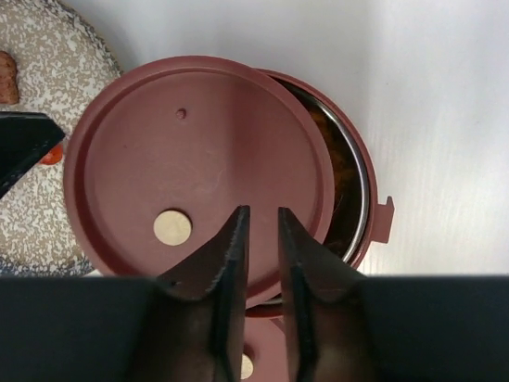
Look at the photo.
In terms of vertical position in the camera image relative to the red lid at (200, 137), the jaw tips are further down.
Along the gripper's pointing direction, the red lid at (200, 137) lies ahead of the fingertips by 5.4cm.
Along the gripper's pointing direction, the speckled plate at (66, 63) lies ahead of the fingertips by 18.6cm.
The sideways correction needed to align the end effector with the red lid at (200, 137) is 3.3cm left.
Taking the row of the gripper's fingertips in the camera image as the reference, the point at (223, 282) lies below it.
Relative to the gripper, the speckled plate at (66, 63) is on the left.
